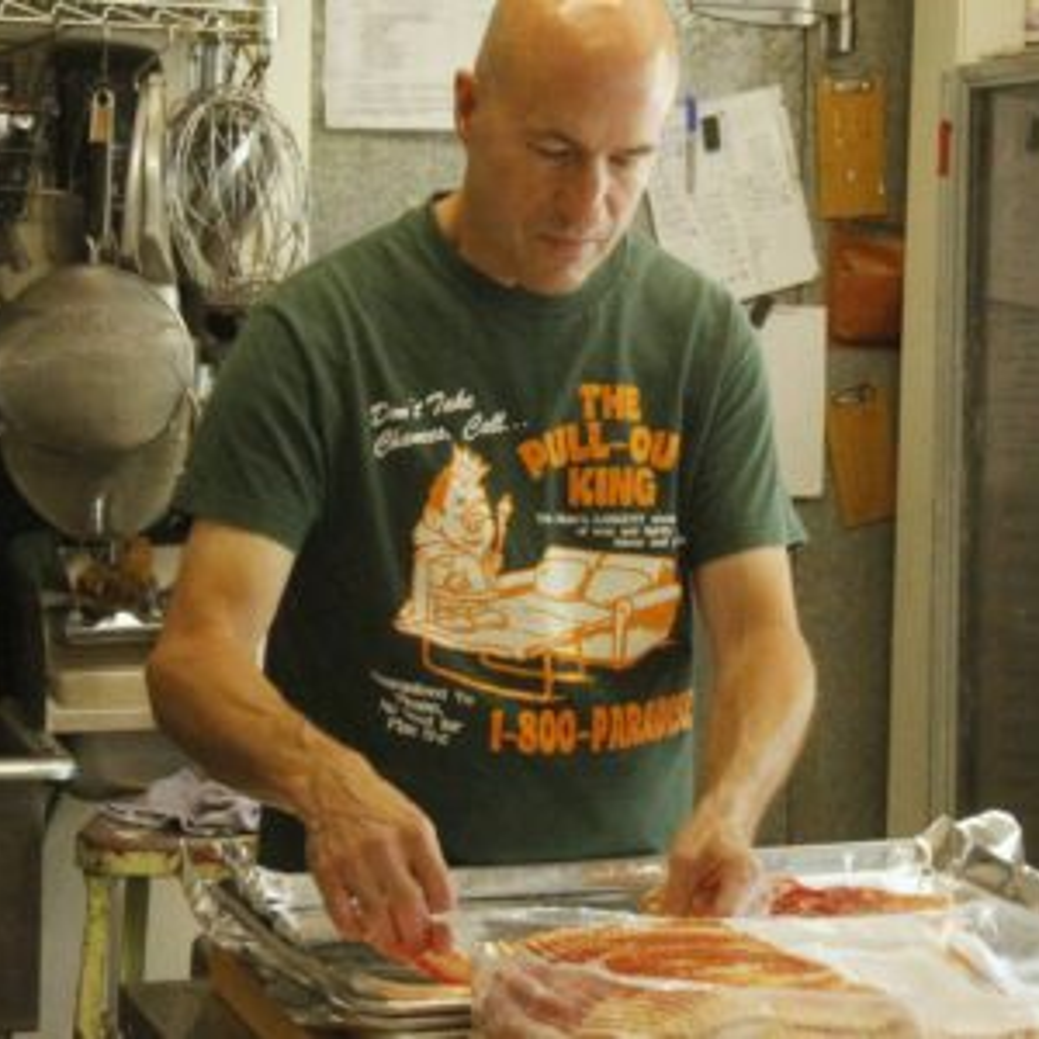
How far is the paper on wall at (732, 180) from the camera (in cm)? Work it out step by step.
Opposite edges: (706, 99), (746, 300)
Physical size ≈ 31.1 cm
Apparent size = √((746 − 706)² + (300 − 99)²) = 205 px
Focal length ≈ 2540 px
Depth = focal length × physical size / apparent size = 2540 × 31.1 / 205 = 385.3 cm
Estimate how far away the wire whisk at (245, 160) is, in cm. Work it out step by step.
Opposite edges: (226, 41), (238, 313)
Physical size ≈ 34.6 cm
Apparent size = √((238 − 226)² + (313 − 41)²) = 272 px
Depth = focal length × physical size / apparent size = 2540 × 34.6 / 272 = 323.1 cm
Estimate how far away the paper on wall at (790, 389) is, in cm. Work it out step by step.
Opposite edges: (790, 304), (804, 499)
Physical size ≈ 30.2 cm
Apparent size = √((804 − 790)² + (499 − 304)²) = 196 px
Depth = focal length × physical size / apparent size = 2540 × 30.2 / 196 = 391.4 cm
